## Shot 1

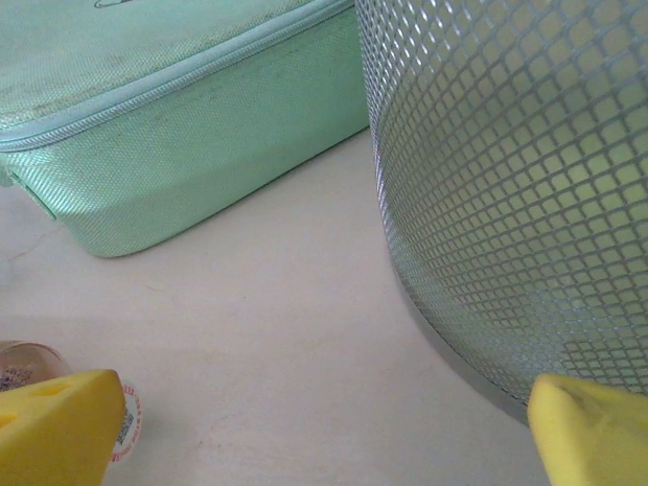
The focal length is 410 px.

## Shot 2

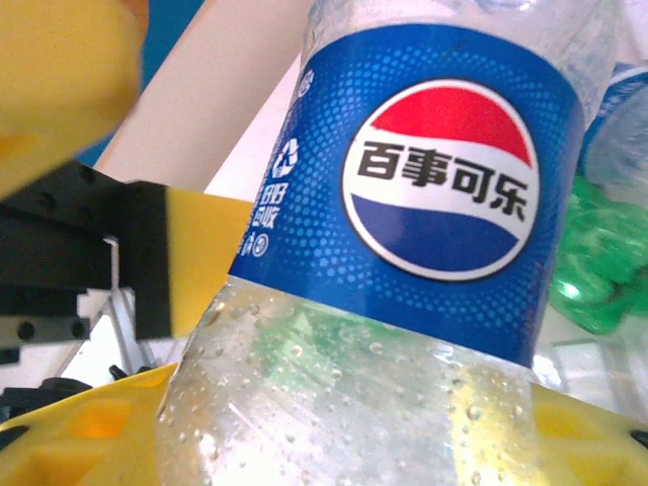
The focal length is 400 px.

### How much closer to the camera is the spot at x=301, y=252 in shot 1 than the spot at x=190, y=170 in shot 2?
16.3 inches

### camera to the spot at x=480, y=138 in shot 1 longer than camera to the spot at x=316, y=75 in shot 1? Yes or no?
No

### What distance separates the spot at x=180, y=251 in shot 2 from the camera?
Approximately 5.8 inches

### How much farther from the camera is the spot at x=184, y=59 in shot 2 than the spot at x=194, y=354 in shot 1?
14.8 inches

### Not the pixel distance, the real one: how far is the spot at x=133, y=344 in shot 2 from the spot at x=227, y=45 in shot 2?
Approximately 17.6 inches

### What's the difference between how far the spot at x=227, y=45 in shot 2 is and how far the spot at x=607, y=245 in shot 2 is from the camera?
Approximately 16.1 inches

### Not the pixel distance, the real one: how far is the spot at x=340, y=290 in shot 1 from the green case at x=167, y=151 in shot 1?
Approximately 4.1 inches

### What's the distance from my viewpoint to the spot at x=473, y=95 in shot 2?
Approximately 2.3 inches

